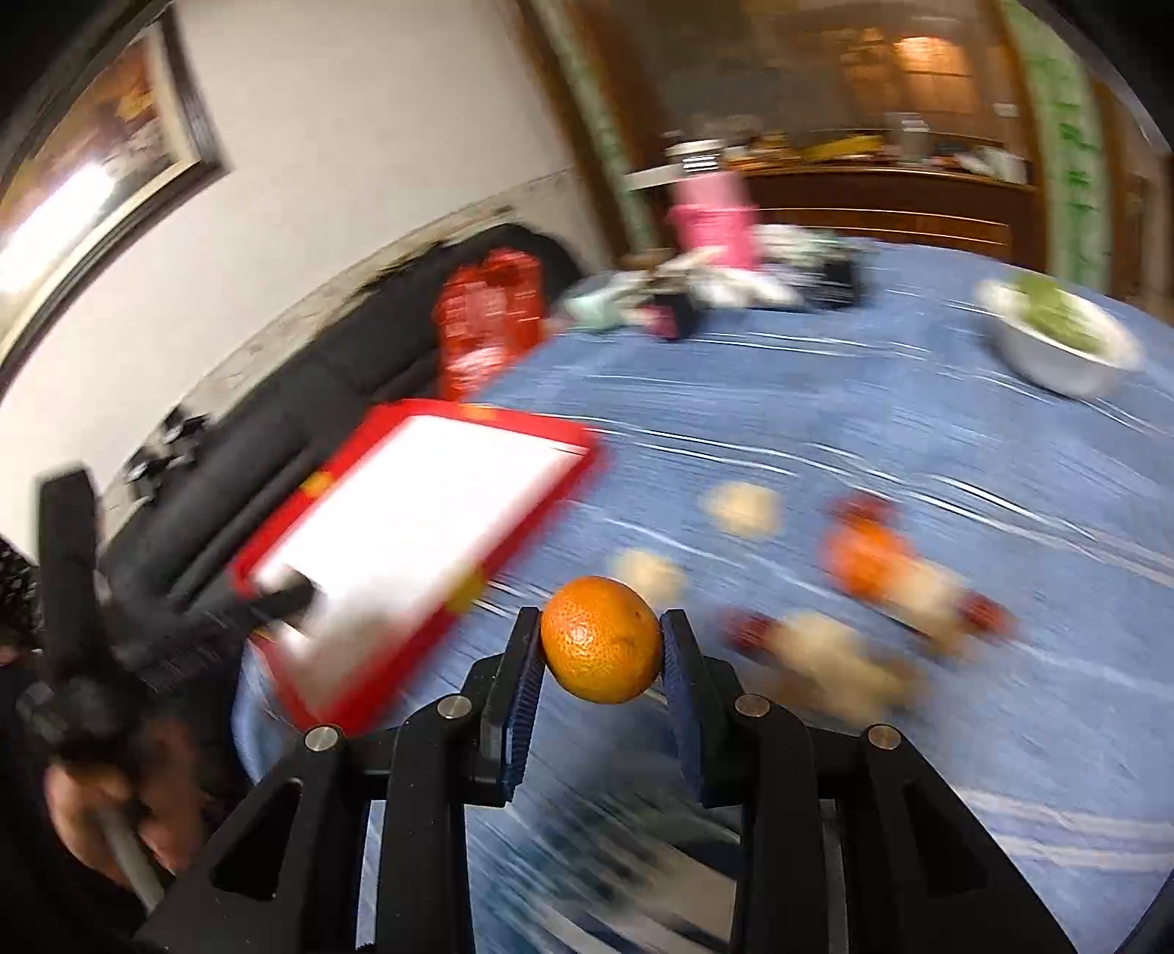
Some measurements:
The Euclidean distance from the orange near x=601, y=634 to the red plastic bag near x=491, y=306 measures 950 millimetres.
Of the orange near x=601, y=634 and the red plastic bag near x=491, y=306, the shallower in depth is the orange.
Measured across, the orange near x=601, y=634 comes to 29 millimetres.
